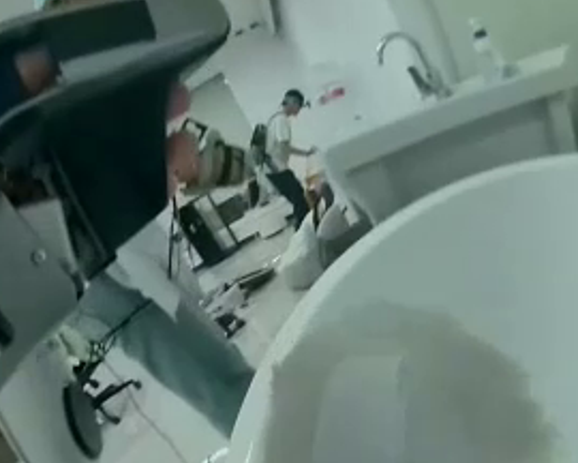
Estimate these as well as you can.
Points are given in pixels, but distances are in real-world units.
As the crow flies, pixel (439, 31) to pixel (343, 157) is 106.3 cm.
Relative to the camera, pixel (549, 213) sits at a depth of 33.4 cm.
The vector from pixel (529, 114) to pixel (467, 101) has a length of 17.9 cm.
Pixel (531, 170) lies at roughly 35.9 cm from the camera.
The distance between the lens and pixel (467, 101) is 48.1 cm.
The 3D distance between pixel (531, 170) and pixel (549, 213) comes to 6.5 cm.
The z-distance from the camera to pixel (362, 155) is 51.0 cm.
